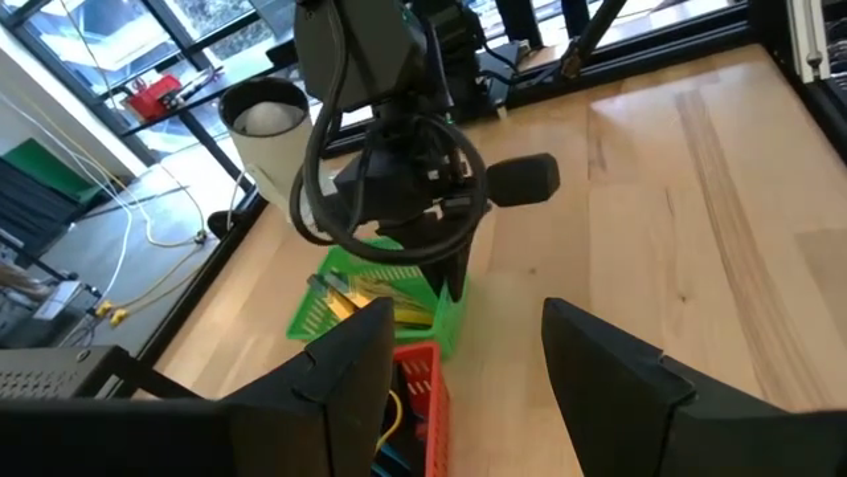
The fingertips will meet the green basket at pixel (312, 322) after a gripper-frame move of 11.5 cm to the left, 14.6 cm down and 24.5 cm forward.
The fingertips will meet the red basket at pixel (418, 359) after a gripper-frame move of 1.7 cm to the left, 13.0 cm down and 16.6 cm forward.
